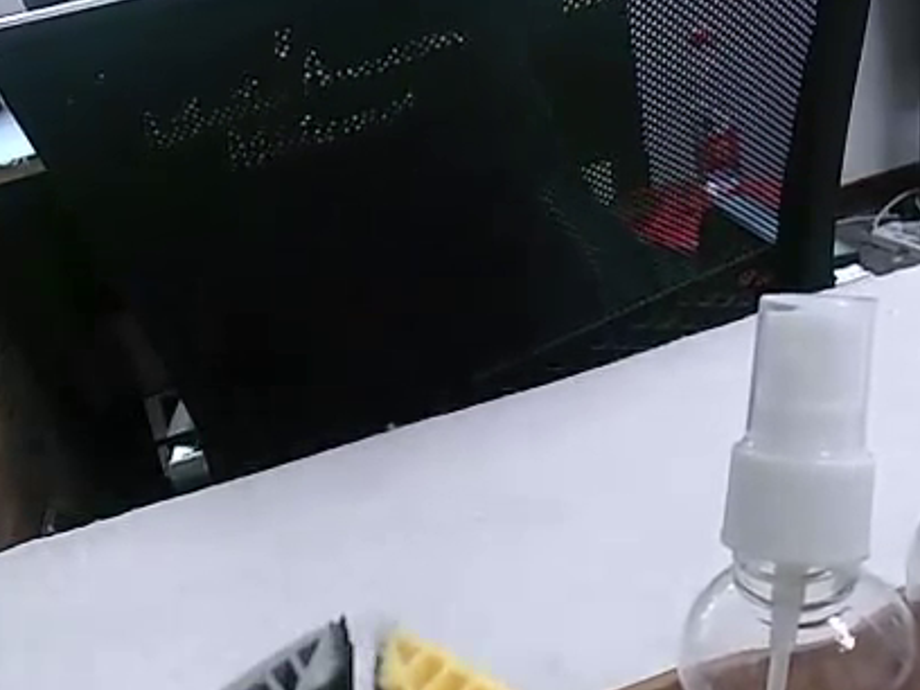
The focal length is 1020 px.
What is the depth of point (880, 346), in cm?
43.9
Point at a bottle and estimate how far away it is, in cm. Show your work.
Pixel: (797, 655)
Opposite edges: (684, 644), (916, 644)
Span in pixels = 916 - 684 = 232 px
True span ≈ 4.0 cm
Depth = focal length * true span / span in pixels = 1020 * 4.0 / 232 = 17.6 cm
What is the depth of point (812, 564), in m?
0.17
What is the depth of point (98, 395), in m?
1.77
